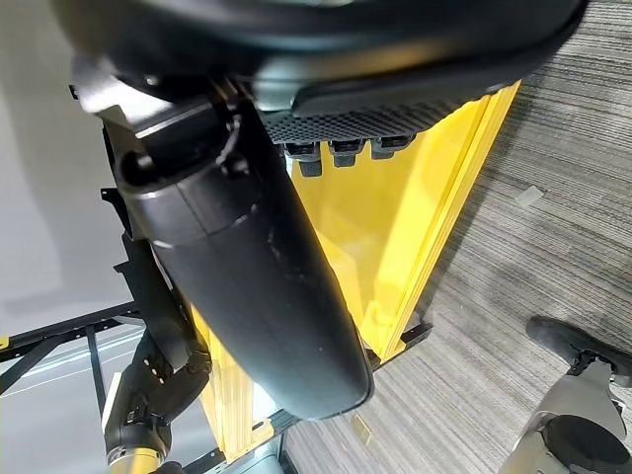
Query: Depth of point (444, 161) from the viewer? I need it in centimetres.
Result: Looking through the camera, point (444, 161) is about 41.7 centimetres away.
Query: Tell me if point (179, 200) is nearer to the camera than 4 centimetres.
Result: no
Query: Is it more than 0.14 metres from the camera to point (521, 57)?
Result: no
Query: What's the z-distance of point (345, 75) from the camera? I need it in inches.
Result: The distance between the lens and point (345, 75) is 2.4 inches.
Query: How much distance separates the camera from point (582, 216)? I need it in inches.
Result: From the viewpoint of this photo, point (582, 216) is 21.0 inches away.
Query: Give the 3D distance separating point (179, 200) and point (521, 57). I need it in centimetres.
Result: Point (179, 200) and point (521, 57) are 7.6 centimetres apart.
